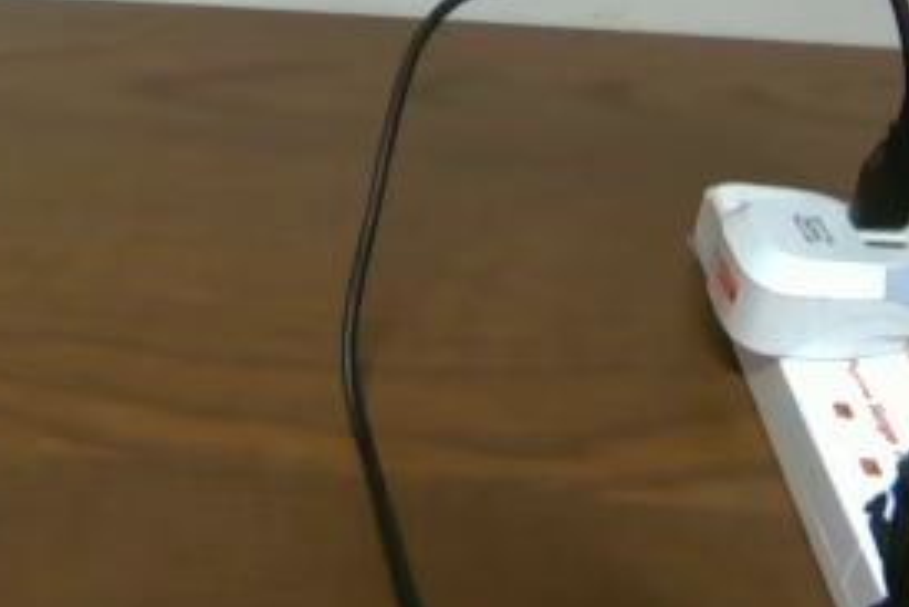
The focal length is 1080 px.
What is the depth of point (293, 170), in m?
0.466
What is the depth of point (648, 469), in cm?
32.5
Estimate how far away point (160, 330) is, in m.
0.375
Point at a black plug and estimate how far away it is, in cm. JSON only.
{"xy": [884, 197], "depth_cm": 34.7}
